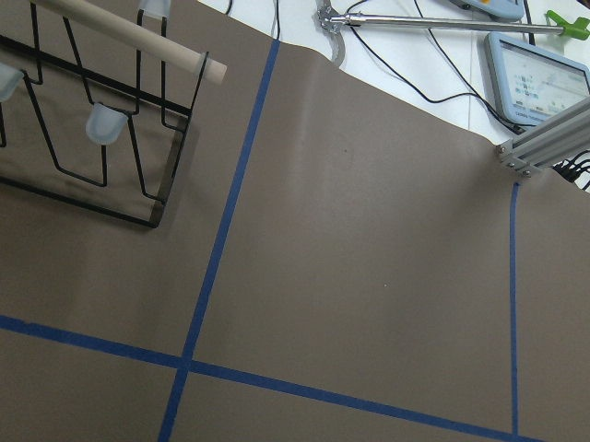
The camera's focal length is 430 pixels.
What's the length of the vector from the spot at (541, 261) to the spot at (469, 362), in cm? ~21 cm
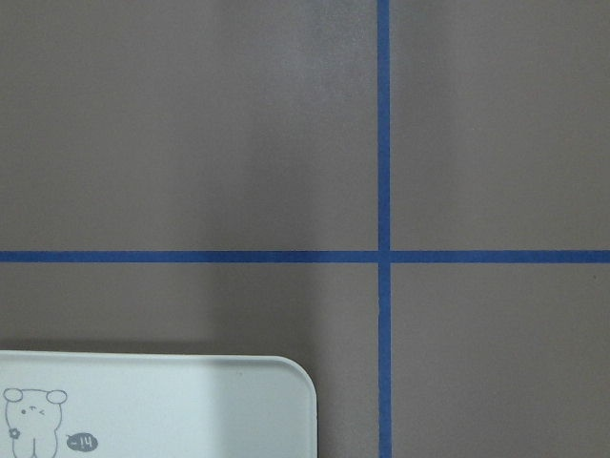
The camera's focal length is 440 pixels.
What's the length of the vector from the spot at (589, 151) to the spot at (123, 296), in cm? ~41 cm
